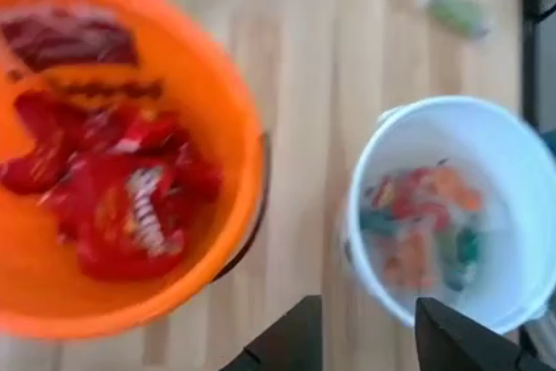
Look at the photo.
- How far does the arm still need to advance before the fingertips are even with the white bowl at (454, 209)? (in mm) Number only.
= 203
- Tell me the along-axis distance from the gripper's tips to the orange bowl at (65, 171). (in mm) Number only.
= 157
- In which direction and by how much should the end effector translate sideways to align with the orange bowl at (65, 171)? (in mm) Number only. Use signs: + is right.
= -172
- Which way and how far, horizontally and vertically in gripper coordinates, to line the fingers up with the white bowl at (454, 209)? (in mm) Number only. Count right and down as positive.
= 78, 29
